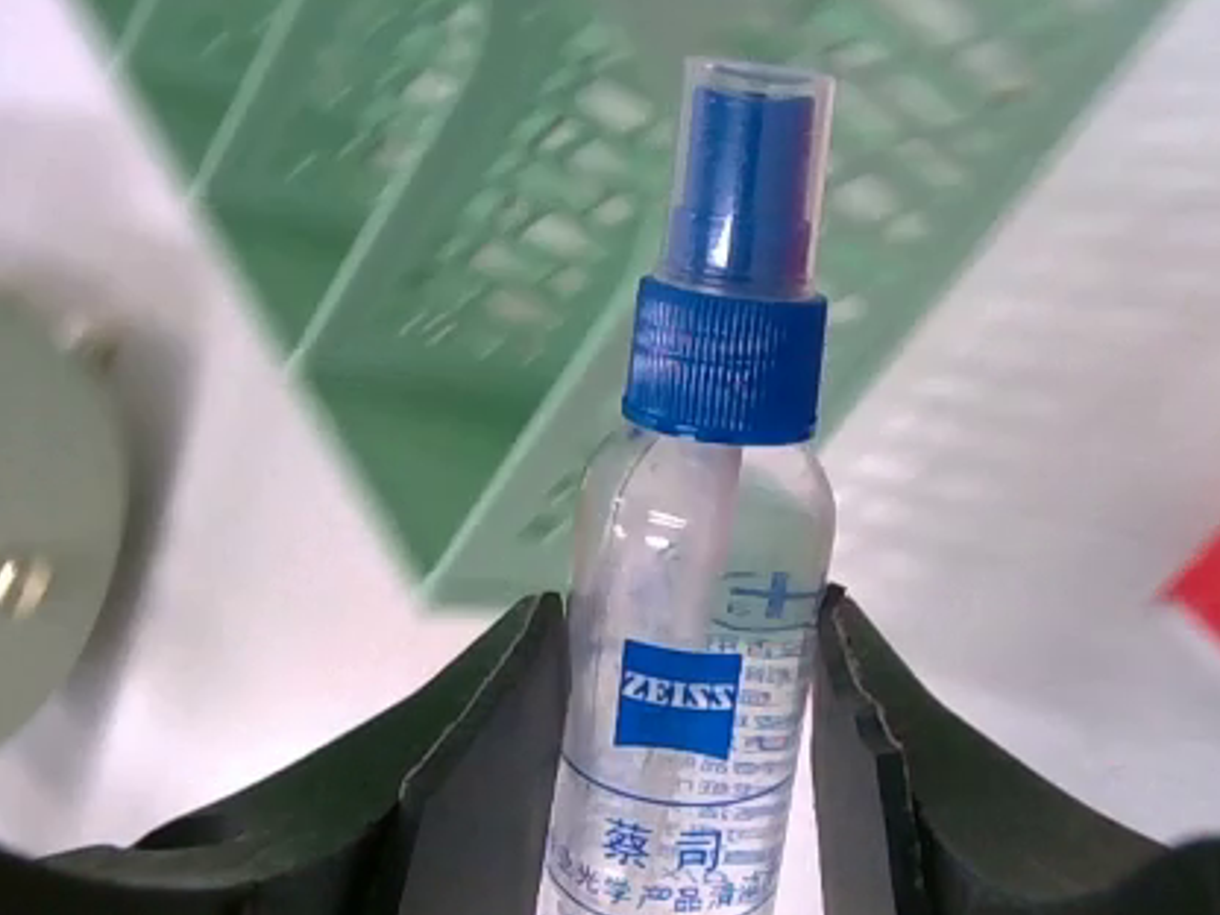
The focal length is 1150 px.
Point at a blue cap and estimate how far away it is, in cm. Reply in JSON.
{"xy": [728, 315], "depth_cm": 12.5}
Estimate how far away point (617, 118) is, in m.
0.29
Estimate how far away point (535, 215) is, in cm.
29.8
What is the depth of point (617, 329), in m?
0.22
